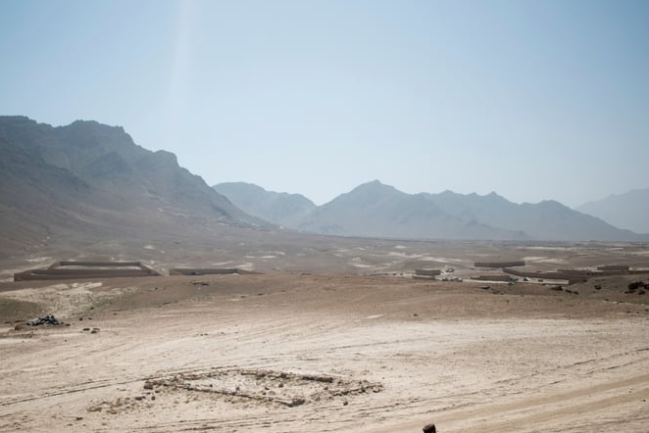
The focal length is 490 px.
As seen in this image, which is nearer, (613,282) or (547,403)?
(547,403)

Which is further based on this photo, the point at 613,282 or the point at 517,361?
the point at 613,282

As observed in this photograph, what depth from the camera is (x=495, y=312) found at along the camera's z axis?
2848 cm

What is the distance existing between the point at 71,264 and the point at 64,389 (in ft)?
170

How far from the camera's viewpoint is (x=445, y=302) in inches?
1243

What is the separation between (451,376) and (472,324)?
10.0 m

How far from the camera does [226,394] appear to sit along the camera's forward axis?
1441 cm

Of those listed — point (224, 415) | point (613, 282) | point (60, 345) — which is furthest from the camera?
point (613, 282)

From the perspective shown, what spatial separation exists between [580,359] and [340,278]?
28.1m

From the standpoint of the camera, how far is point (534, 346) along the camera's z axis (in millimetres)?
20063

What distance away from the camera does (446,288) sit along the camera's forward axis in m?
38.0

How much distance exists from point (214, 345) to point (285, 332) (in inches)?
165

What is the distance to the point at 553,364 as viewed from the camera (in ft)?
56.3

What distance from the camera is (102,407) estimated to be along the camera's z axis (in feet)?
43.0

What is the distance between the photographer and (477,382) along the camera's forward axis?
1517 cm

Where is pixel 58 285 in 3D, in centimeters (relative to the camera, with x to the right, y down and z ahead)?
(-2553, 672, 4469)

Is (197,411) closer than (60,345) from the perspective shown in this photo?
Yes

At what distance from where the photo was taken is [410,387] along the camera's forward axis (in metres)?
14.8

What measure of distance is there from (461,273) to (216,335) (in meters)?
54.6

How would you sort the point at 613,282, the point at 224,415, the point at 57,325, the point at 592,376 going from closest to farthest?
the point at 224,415 → the point at 592,376 → the point at 57,325 → the point at 613,282

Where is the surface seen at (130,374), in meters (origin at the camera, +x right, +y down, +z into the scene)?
(-6.91, 5.67, 16.58)

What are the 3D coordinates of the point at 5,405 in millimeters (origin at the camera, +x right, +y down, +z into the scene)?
(-9204, 5461, 13139)

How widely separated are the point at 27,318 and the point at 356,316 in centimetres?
2102
